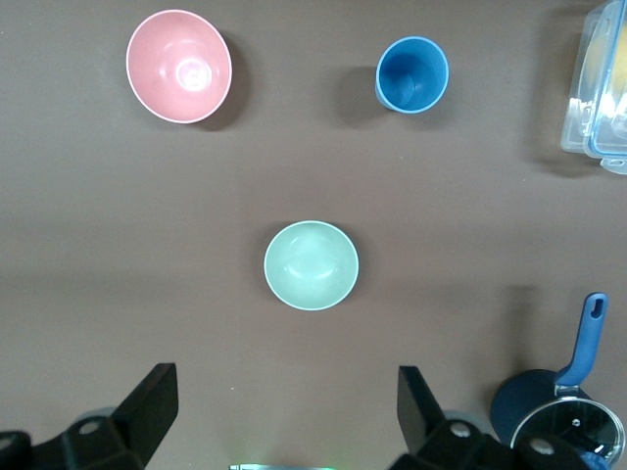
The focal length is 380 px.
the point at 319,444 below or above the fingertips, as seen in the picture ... below
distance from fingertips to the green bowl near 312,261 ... 426 mm
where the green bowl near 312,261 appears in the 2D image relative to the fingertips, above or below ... above
